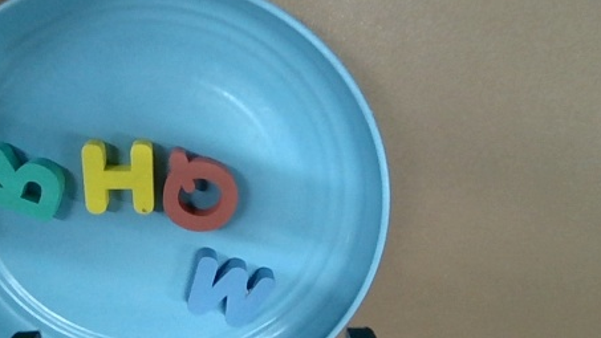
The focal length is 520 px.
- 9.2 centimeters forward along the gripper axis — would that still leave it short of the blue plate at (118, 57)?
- No
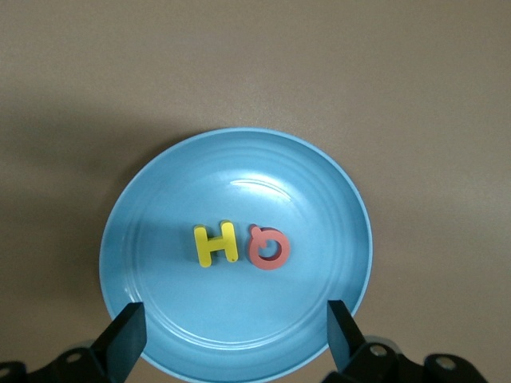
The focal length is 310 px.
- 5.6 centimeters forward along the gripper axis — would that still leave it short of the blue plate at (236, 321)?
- Yes
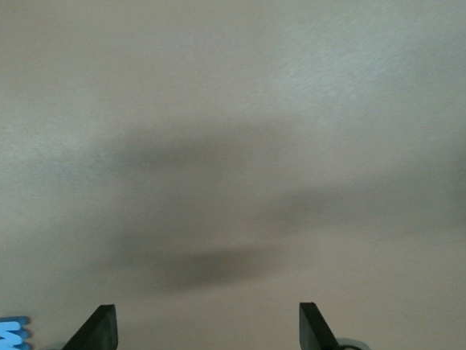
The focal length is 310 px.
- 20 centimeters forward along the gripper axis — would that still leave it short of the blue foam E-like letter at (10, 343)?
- No
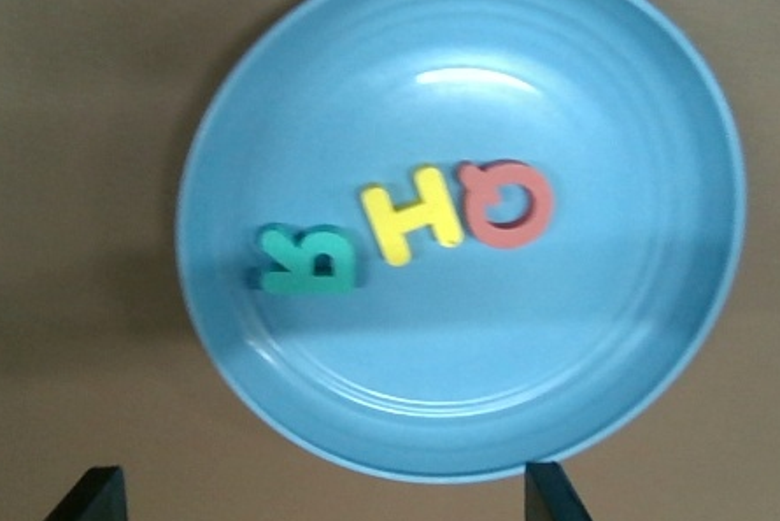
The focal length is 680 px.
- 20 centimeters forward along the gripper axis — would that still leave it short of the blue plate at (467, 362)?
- No
